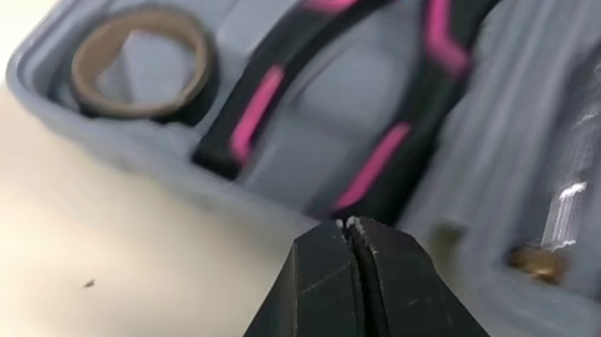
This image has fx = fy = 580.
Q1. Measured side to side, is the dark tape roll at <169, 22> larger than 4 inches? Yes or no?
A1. No

